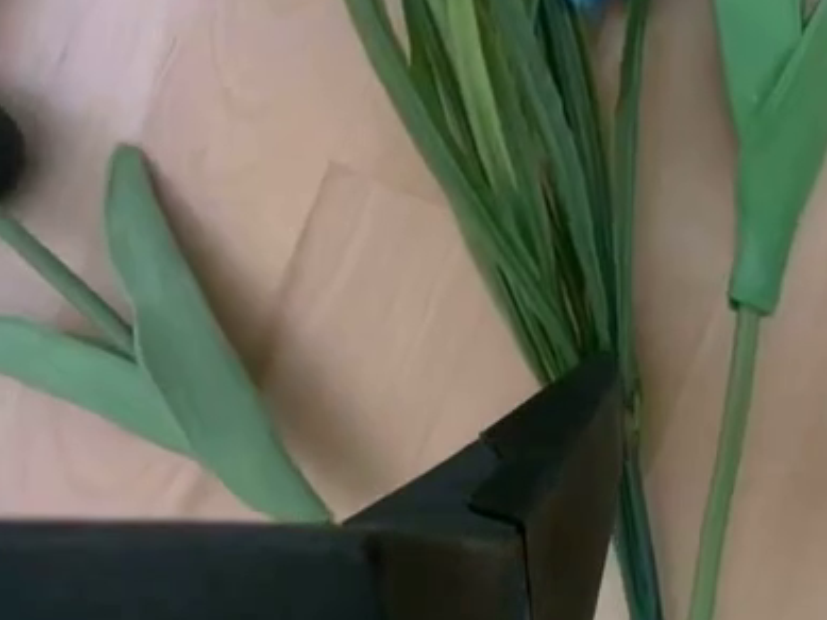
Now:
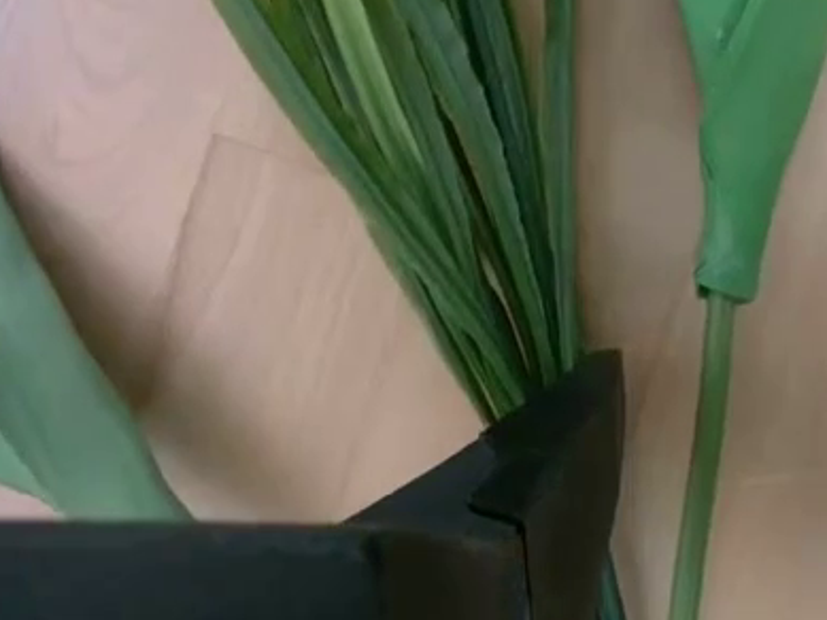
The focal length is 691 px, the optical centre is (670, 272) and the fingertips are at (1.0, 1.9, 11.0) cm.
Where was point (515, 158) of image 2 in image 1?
[592, 190]
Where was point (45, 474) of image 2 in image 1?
[195, 439]
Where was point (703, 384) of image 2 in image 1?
[730, 383]
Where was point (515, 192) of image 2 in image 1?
[591, 215]
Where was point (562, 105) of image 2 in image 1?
[630, 149]
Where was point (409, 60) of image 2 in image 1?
[515, 112]
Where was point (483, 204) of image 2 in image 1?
[556, 227]
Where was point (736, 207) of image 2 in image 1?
[763, 236]
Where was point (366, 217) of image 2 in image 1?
[467, 232]
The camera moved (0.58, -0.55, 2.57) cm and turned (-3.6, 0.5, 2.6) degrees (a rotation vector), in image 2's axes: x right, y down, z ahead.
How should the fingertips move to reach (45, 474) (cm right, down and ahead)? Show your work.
Same point in image 1: (195, 439)
Lens distortion: small
Without the rotation = (195, 439) rotated by (3.6, -0.5, -2.6) degrees = (200, 416)
Disparity in x = 200 - 45 = 155 px
Pixels from centre = 200 - 670 = -470 px
Depth = (focal length * move right - pixels from centre * move ahead) / disparity = (691 * 0.58 - (-470) * 2.57) / 155 = (400.78 - (-1207.9)) / 155 = 1608.68 / 155 = 10.4 cm
Right of the camera = (x - centre x) * depth / focal length = (45 - 670) * 10.4 / 691 = -9.4 cm
Down from the camera = (y - centre y) * depth / focal length = (474 - 272) * 10.4 / 691 = 3.0 cm
Offset = (right, down, depth) - fingertips = (-9.4, 3.0, 10.4) - (1.0, 1.9, 11.0) = (-10.4, 1.1, -0.6) cm
Between the fingers? no
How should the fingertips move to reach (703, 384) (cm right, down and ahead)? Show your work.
Same point in image 1: (730, 383)
Lens distortion: small
Without the rotation = (730, 383) rotated by (3.6, -0.5, -2.6) degrees = (727, 336)
Disparity in y = 336 - 384 = -48 px
Pixels from centre = 336 - 272 = 64 px
Depth = (focal length * move down - pixels from centre * move ahead) / disparity = (691 * (-0.55) - 64 * 2.57) / (-48) = (-380.05 - 164.48) / (-48) = -544.53 / (-48) = 11.3 cm
Right of the camera = (x - centre x) * depth / focal length = (703 - 670) * 11.3 / 691 = 0.5 cm
Down from the camera = (y - centre y) * depth / focal length = (384 - 272) * 11.3 / 691 = 1.8 cm
Offset = (right, down, depth) - fingertips = (0.5, 1.8, 11.3) - (1.0, 1.9, 11.0) = (-0.5, -0.1, 0.3) cm
Between the fingers? yes
